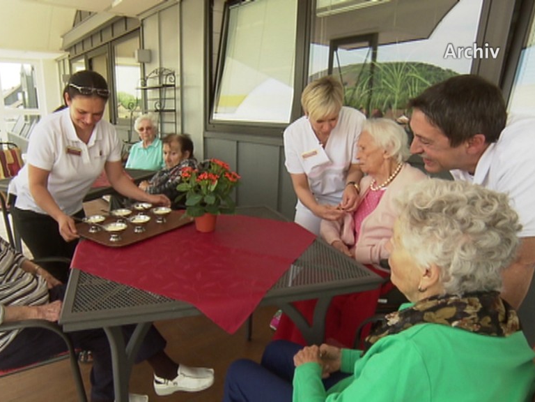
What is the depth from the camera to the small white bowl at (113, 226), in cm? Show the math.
Edges: (102, 227), (127, 225)
True size parallel to the image plane ≈ 11.2 cm
Size in pixels = √((127 − 102)² + (227 − 225)²) = 25 px
Focal length ≈ 360 px
Distance = focal length × true size ÷ size in pixels = 360 × 11.2 ÷ 25 = 161.3 cm
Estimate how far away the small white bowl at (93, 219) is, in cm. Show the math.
Edges: (84, 219), (105, 219)
True size parallel to the image plane ≈ 10.1 cm
Size in pixels = 105 − 84 = 21 px
Distance = focal length × true size ÷ size in pixels = 360 × 10.1 ÷ 21 = 173.1 cm
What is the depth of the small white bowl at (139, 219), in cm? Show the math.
Edges: (128, 218), (150, 218)
True size parallel to the image plane ≈ 10.5 cm
Size in pixels = 150 − 128 = 22 px
Distance = focal length × true size ÷ size in pixels = 360 × 10.5 ÷ 22 = 171.8 cm
